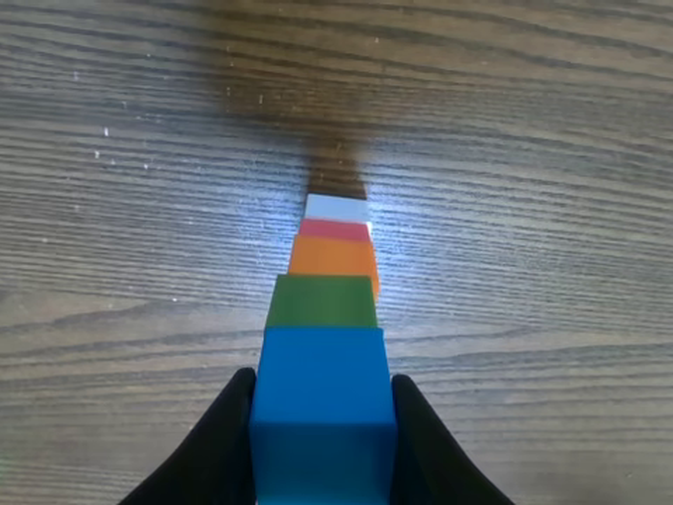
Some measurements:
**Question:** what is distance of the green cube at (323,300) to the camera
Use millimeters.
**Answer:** 112 mm from the camera.

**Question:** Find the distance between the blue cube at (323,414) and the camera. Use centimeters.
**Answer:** 7.6 cm or so.

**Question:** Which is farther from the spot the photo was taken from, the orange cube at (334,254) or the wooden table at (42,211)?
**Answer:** The wooden table is more distant.

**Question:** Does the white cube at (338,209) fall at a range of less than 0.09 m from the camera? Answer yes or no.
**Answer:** No

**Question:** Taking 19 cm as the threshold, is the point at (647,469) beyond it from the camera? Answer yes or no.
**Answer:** Yes

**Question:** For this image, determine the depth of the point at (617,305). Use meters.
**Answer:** The depth is 0.219 m.

